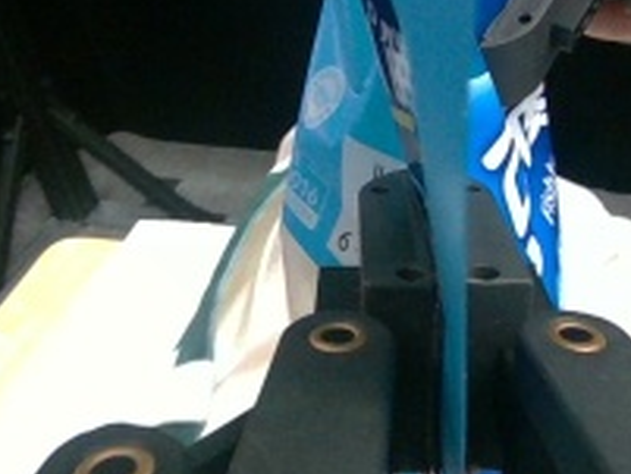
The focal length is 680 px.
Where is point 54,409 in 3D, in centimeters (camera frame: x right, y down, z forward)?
(-17.6, 11.7, 47.7)

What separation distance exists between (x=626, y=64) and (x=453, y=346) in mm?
1287

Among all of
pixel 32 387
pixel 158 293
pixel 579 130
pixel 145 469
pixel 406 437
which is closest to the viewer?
pixel 145 469

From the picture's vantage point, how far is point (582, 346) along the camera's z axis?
0.072 meters

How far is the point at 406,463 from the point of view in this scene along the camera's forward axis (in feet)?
0.273

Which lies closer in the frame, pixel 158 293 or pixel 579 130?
pixel 158 293

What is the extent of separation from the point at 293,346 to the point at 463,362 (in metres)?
0.018

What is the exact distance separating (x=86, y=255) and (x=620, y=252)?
0.448 meters

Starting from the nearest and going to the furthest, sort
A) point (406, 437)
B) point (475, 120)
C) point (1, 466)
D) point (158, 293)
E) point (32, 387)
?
point (406, 437)
point (475, 120)
point (1, 466)
point (32, 387)
point (158, 293)

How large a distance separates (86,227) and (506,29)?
1.592 m

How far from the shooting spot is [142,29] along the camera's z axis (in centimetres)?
146.4

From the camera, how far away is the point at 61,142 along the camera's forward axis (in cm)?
153.4

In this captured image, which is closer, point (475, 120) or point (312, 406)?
point (312, 406)

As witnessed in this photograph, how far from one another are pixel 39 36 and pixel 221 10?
415 millimetres

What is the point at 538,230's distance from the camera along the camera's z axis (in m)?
0.165

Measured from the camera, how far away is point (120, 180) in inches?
68.09

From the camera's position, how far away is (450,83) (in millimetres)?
61

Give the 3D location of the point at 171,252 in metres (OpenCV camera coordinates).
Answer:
(-0.121, 0.013, 0.587)

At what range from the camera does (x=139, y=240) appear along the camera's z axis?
23.74 inches

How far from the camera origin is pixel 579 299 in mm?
409

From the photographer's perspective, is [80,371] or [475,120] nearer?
[475,120]

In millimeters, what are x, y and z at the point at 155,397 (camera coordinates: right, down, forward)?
(-108, 108, 475)

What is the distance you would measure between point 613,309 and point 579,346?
35.4cm
